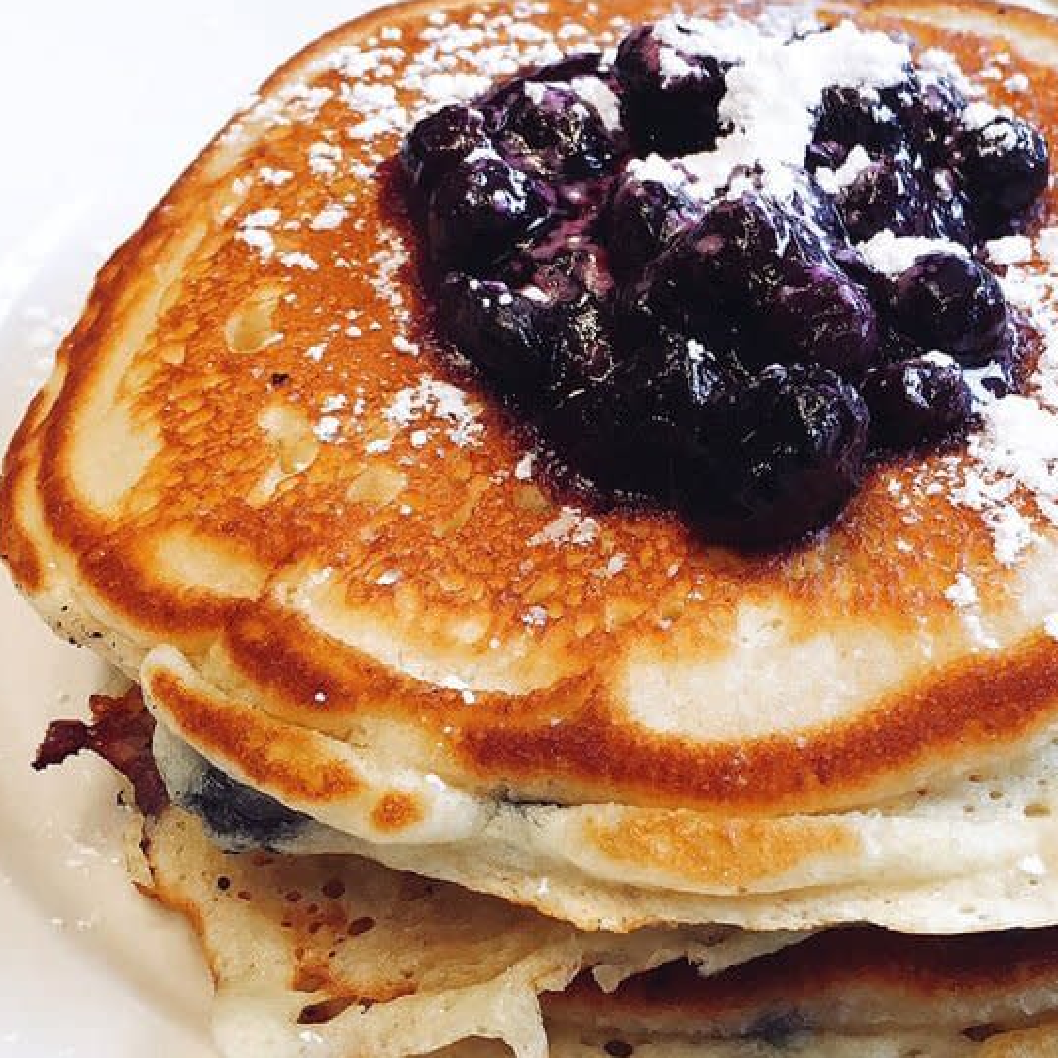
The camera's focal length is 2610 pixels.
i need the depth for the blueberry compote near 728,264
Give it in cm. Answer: 25.7 centimeters
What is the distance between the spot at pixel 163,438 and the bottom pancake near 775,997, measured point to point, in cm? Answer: 8.9 centimeters
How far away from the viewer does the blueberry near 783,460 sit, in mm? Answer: 253 millimeters
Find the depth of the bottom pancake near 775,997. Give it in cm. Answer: 26.4 centimeters
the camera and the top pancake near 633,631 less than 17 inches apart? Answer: Yes
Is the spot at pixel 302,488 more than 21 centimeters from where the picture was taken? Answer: Yes
